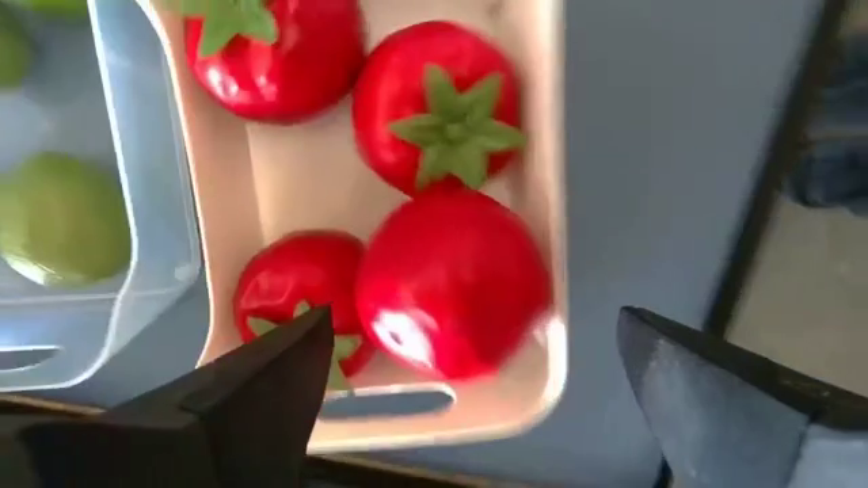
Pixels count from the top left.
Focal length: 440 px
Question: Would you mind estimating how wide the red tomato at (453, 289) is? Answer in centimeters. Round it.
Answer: Best guess: 6cm.

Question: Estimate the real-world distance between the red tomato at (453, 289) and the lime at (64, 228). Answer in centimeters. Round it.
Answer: About 18cm apart.

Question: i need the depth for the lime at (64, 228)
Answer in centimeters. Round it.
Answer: Roughly 19cm.

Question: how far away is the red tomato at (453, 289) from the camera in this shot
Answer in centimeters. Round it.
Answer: Roughly 14cm from the viewpoint.

